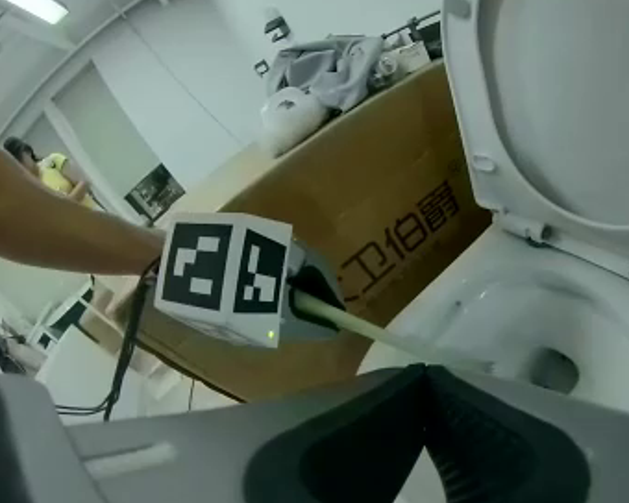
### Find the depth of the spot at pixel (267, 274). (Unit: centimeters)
Roughly 20 cm from the viewpoint.

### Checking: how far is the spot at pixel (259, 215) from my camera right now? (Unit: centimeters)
About 39 cm from the camera.

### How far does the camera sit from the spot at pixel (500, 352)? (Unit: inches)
Depth: 15 in.

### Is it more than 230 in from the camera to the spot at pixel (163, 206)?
no

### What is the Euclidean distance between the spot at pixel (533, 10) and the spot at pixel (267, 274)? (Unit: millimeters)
About 313 mm.

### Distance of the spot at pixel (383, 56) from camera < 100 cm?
yes

